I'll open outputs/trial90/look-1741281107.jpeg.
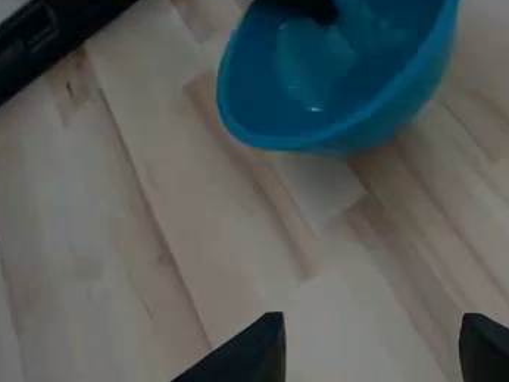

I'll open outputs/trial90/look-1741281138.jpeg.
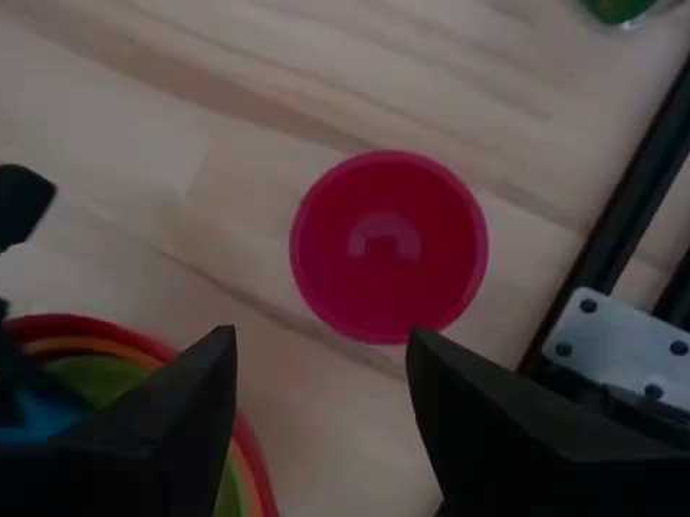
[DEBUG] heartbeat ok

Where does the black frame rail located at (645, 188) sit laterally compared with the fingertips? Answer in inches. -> Right 8.3 inches
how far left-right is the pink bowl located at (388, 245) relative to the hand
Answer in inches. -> Right 2.5 inches
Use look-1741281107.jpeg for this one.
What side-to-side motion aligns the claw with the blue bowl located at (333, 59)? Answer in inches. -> Left 0.2 inches
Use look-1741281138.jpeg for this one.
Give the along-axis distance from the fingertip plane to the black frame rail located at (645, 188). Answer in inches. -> 7.2 inches
